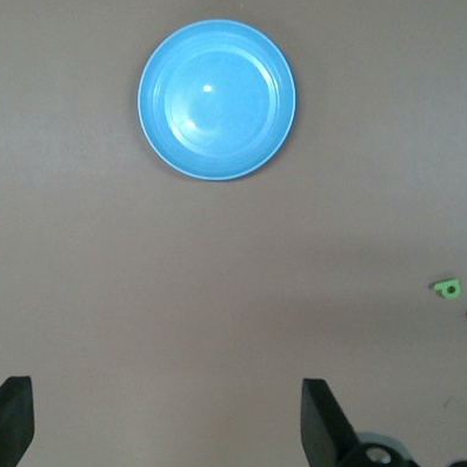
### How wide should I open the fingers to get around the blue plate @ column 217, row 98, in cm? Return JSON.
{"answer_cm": 19.8}

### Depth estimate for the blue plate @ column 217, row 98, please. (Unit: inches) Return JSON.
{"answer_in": 23.2}

